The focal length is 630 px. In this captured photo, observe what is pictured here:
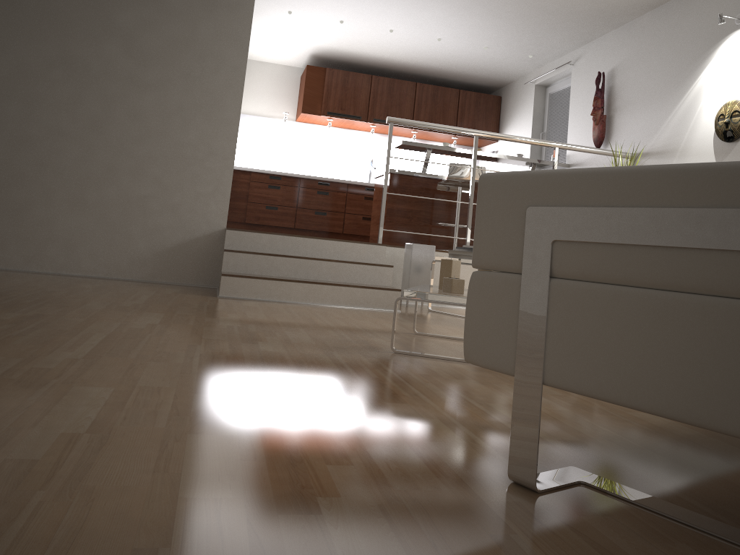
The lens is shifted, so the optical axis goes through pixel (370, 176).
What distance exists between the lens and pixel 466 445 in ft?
4.43

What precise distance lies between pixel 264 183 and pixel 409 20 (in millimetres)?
2736

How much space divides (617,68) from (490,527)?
231 inches

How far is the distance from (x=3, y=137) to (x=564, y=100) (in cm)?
566

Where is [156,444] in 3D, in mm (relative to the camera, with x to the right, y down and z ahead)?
(-392, 492, 1163)

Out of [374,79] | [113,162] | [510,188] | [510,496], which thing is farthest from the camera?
[374,79]

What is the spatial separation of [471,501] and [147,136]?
422 cm

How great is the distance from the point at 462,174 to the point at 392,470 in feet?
16.3

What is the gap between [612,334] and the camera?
103cm

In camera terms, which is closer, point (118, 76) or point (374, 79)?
point (118, 76)

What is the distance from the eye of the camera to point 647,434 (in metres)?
1.60

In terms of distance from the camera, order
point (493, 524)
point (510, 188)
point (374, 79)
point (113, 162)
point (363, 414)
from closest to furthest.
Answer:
point (493, 524)
point (510, 188)
point (363, 414)
point (113, 162)
point (374, 79)

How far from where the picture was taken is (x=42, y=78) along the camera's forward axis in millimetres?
4608

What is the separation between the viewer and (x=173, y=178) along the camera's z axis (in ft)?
15.6

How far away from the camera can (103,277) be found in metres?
4.57

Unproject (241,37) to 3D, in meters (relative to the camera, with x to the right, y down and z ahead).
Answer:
(-1.01, -1.09, 4.97)

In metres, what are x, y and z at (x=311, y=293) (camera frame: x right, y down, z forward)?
(-0.39, 0.77, 4.17)

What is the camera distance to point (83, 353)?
189 cm

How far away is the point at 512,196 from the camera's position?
124cm

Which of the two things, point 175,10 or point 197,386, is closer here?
point 197,386

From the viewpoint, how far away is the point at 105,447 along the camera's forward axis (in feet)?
3.66

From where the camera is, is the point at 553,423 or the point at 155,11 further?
the point at 155,11

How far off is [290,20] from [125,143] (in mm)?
2847
